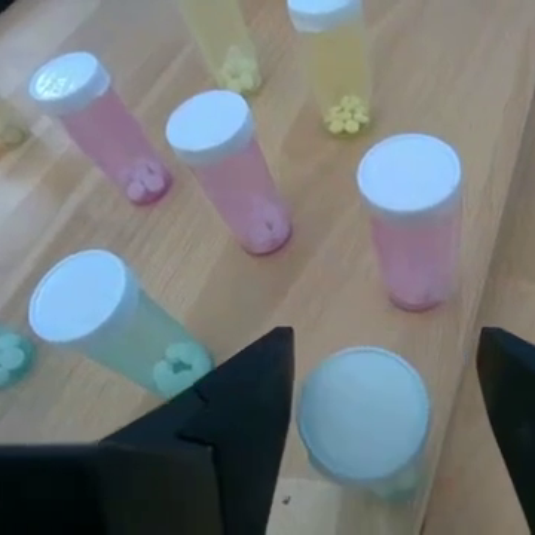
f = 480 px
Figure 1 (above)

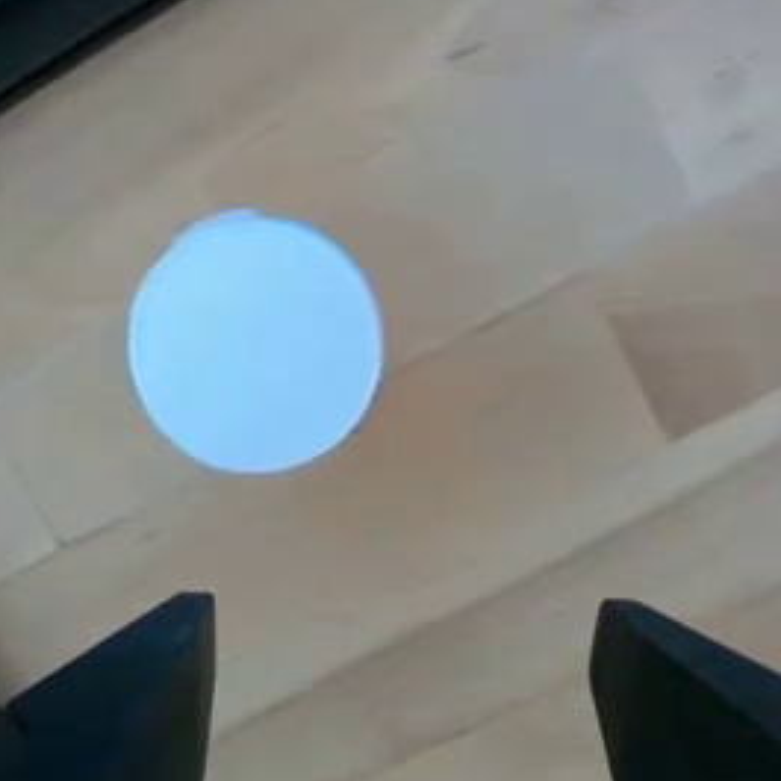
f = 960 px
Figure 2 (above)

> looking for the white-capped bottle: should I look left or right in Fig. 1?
right
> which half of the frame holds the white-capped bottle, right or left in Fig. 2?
left
